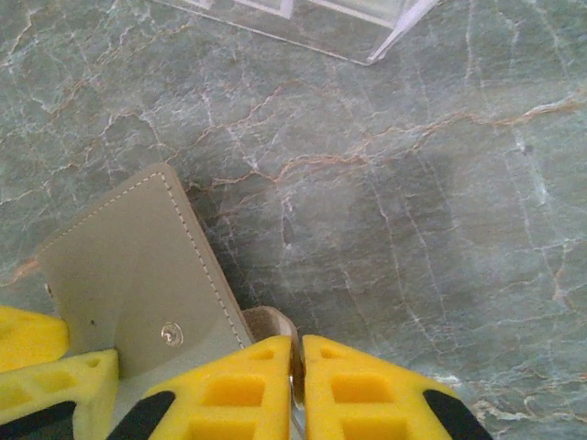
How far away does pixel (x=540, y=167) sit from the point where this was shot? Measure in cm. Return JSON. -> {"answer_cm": 10}
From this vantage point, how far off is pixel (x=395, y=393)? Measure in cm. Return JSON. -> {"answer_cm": 6}
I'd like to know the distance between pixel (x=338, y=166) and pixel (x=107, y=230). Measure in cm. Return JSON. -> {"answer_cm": 8}
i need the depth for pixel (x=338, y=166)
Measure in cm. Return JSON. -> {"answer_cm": 12}
